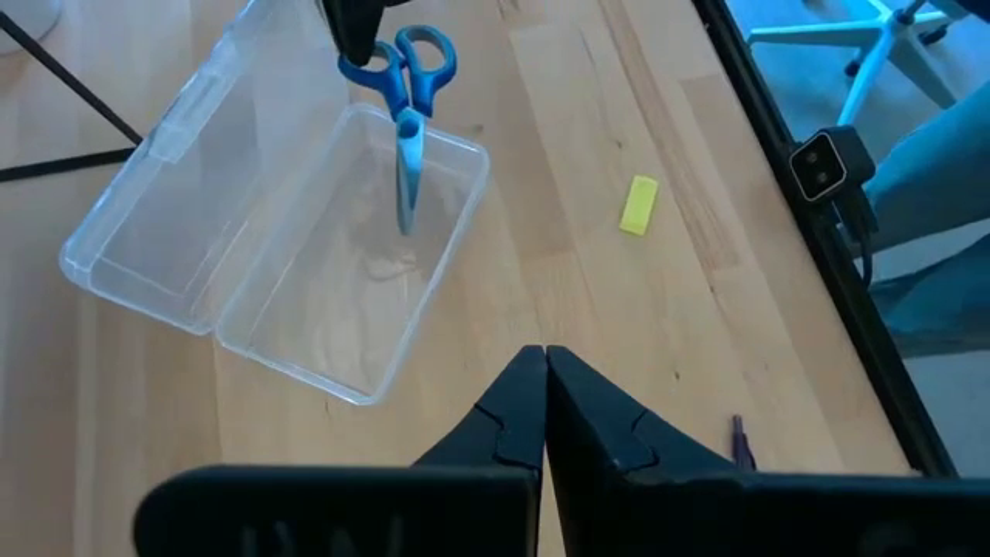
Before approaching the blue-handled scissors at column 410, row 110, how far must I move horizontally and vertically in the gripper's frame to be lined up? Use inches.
2.5 inches left, then 2.0 inches up.

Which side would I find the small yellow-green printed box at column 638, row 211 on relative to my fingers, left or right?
Right.

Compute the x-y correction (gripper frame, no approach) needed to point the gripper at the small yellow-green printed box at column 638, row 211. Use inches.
4.1 inches right, then 1.1 inches down.

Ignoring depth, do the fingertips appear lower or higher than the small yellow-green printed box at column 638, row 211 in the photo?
Lower.

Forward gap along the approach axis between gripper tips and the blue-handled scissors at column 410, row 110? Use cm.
21.2 centimeters.

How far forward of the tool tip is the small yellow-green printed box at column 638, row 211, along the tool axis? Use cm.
31.2 centimeters.

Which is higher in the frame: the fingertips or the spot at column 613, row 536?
The fingertips.

